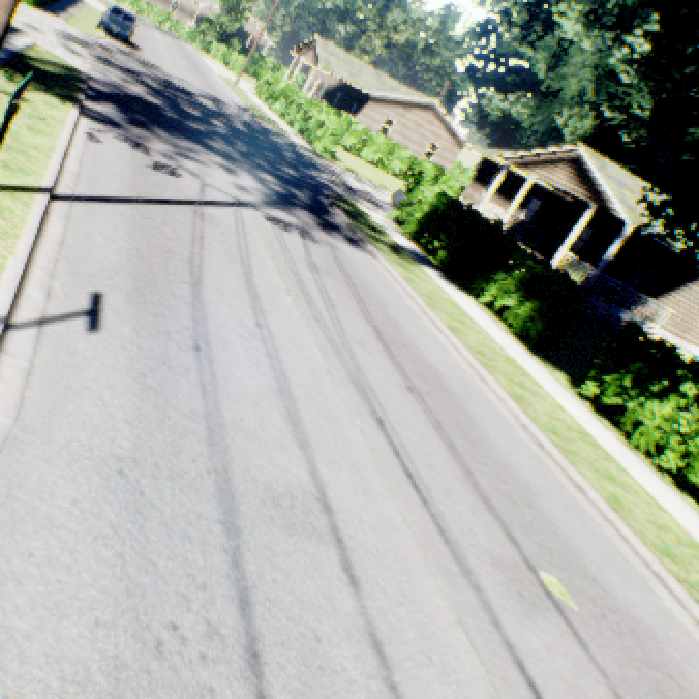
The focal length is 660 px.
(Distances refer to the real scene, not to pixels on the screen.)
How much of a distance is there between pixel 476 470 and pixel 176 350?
14.5 feet

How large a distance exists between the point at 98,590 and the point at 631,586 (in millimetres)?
7119

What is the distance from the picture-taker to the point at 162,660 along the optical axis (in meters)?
4.19

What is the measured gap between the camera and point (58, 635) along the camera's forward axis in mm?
3868

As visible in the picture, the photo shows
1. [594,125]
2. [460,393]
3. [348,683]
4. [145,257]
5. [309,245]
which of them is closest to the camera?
[348,683]

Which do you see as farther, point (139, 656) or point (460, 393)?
point (460, 393)

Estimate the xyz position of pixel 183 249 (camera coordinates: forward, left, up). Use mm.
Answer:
(10487, 2749, 1661)

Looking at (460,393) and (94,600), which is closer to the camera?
(94,600)

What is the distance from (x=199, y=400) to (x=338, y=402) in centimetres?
239

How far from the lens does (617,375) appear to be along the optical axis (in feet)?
52.0

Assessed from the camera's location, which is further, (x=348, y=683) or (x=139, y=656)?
(x=348, y=683)

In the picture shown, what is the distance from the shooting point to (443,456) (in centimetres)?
935

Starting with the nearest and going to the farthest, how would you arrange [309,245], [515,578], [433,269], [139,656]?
[139,656] < [515,578] < [309,245] < [433,269]

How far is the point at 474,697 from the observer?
5.71 meters

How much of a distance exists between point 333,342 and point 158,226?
3.54m

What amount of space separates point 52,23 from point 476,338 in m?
22.8

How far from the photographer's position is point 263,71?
50609 mm

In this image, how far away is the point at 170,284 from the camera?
8.99 m

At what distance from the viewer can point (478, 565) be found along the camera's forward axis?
7.46m

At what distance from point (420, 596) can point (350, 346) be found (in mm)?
5141

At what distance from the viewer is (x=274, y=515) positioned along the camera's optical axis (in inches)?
238

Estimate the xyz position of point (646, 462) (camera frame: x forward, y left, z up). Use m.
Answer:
(14.55, -5.58, -2.00)

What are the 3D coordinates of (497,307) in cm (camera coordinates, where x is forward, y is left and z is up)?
(2010, -410, 138)
